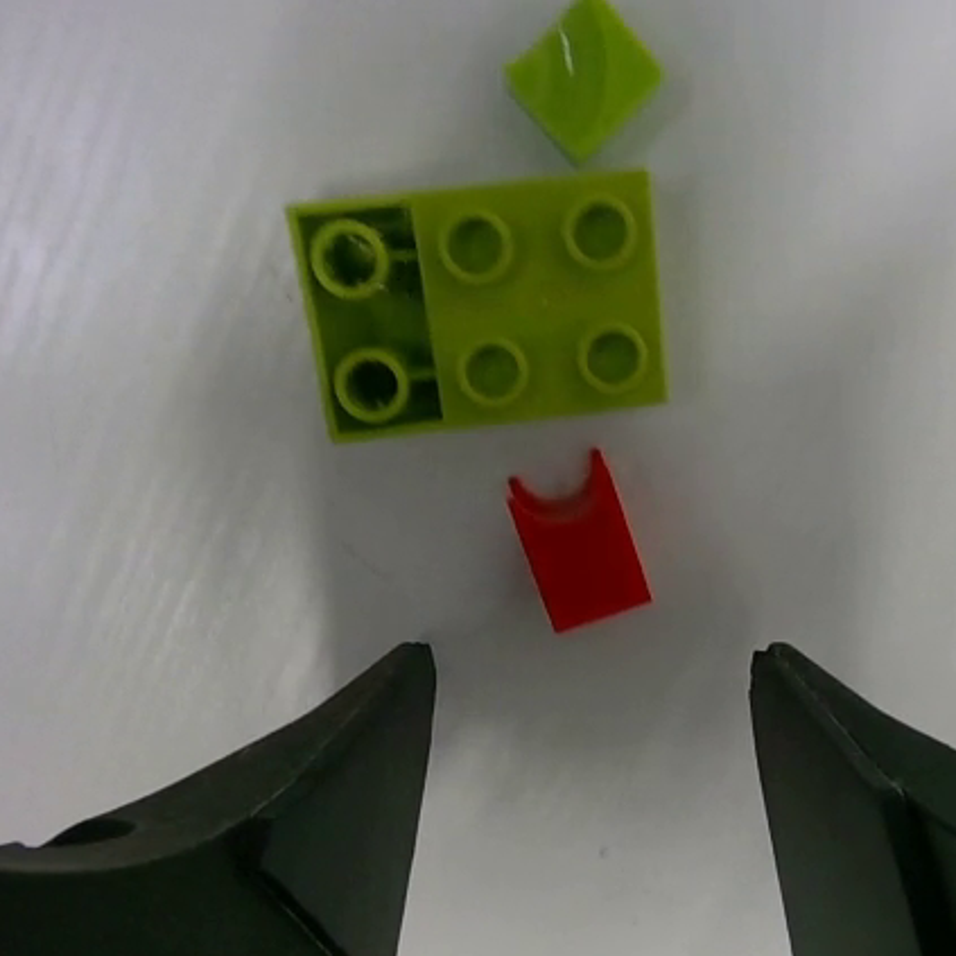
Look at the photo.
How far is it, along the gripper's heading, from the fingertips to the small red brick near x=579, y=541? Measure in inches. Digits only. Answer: 0.2
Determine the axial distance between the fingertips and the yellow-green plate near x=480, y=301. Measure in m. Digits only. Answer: 0.019
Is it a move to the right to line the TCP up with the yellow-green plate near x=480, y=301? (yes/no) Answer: No
